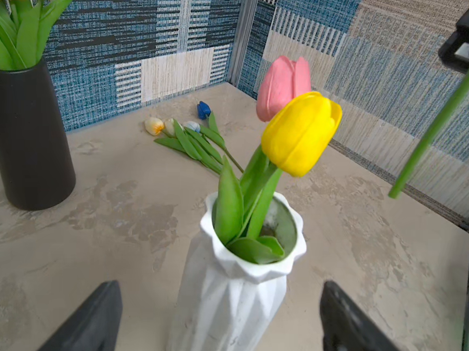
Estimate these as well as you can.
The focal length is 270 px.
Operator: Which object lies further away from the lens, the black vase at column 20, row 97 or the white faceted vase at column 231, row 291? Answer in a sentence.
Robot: The black vase lies farther out.
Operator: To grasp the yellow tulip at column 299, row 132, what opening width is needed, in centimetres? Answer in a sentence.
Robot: It's about 3.0 centimetres across.
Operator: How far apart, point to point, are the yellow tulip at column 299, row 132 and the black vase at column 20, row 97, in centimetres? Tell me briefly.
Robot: About 34.1 centimetres.
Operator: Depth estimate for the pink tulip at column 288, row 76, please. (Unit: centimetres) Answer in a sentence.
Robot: I'd estimate 17.6 centimetres.
